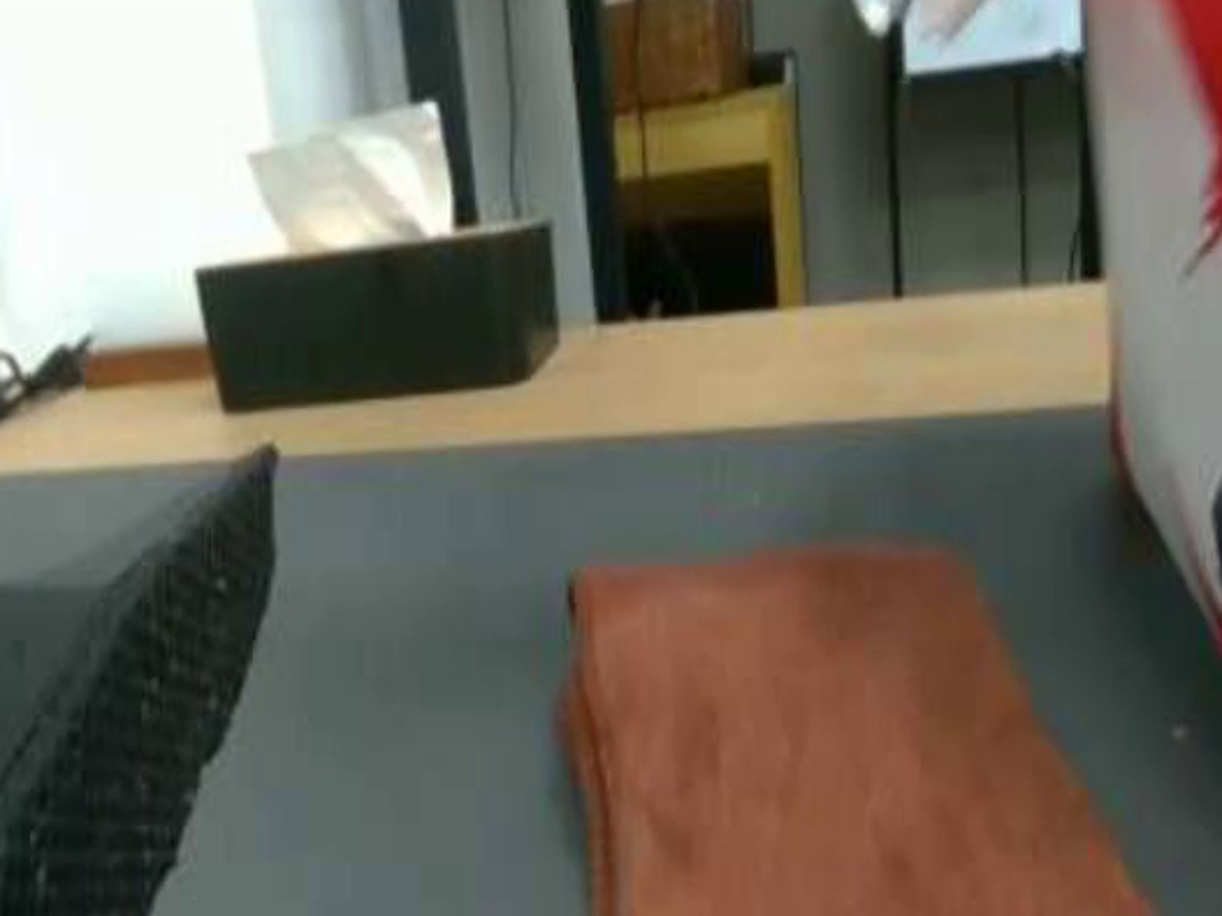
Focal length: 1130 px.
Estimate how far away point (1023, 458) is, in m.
0.51
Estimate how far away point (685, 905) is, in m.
0.22
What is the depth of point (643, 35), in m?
2.28
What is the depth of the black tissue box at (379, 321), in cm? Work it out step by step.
Actual span ≈ 24.0 cm
Edges: (210, 346), (552, 297)
Span in the image = sqrt((552 - 210)^2 + (346 - 297)^2) = 345 px
Depth = focal length * actual span / span in the image = 1130 * 24.0 / 345 = 78.6 cm
